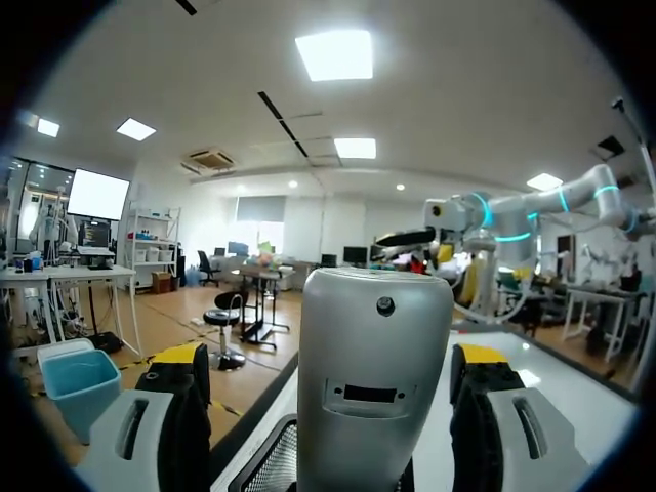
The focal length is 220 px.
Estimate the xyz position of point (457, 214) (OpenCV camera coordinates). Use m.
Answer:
(0.261, -0.082, 0.398)

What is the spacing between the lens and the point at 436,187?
12.917 feet

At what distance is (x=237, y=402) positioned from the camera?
3.564 feet

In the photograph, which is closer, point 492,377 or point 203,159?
point 492,377

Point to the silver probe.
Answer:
[374,380]

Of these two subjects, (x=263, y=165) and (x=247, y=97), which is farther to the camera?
(x=263, y=165)

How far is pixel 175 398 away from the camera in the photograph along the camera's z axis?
45 millimetres

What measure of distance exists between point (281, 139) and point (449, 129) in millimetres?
2371

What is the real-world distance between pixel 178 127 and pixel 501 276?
4647 millimetres

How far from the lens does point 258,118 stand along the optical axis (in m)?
2.250

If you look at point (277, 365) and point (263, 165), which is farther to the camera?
point (263, 165)

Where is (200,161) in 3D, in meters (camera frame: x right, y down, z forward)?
(-2.551, -1.773, 3.330)

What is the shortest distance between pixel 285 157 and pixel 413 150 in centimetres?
216.5

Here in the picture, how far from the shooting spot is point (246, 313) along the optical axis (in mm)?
2670

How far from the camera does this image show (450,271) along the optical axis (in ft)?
12.995

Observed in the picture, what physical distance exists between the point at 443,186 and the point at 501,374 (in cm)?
457.5

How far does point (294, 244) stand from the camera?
511.3cm

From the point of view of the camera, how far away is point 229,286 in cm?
471.4
